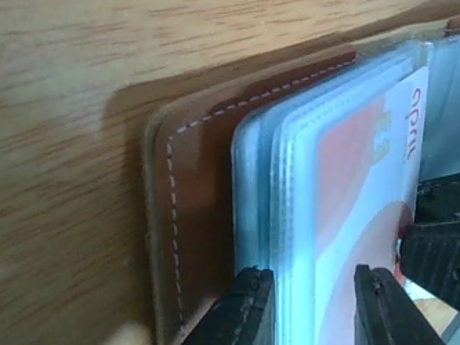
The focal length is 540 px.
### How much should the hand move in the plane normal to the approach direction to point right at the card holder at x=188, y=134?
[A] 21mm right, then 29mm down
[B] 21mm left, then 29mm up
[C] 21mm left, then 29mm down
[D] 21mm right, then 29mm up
B

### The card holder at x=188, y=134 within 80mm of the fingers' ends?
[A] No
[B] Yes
B

